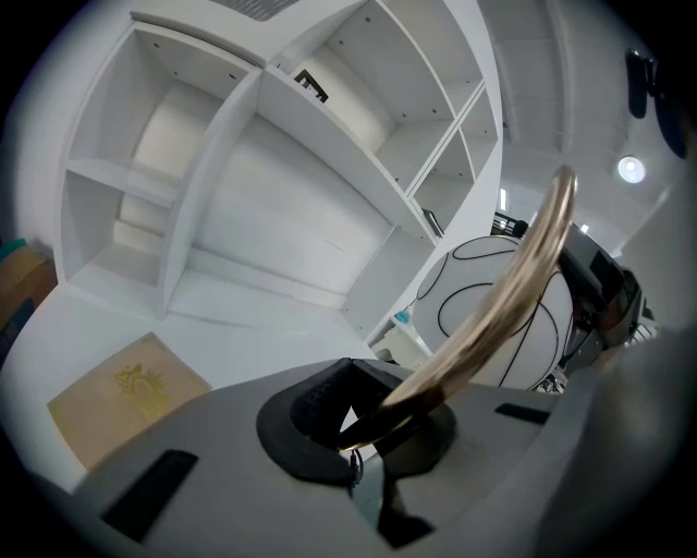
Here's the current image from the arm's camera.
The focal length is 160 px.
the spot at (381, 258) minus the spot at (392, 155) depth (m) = 0.29
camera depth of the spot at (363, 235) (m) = 0.70
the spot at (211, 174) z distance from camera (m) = 0.32
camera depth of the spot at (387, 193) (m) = 0.42
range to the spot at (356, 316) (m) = 0.76
